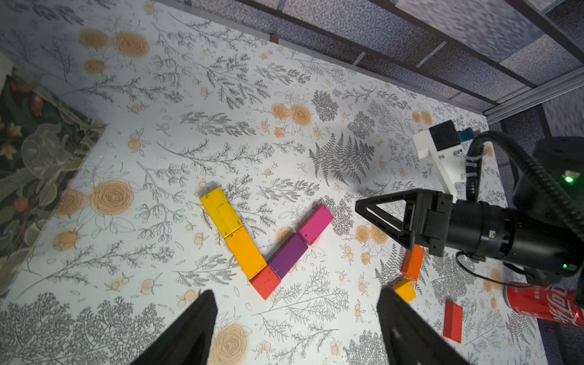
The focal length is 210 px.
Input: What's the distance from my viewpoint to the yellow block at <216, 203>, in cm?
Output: 27.2 cm.
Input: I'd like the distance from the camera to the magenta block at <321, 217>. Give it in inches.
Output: 12.9 in.
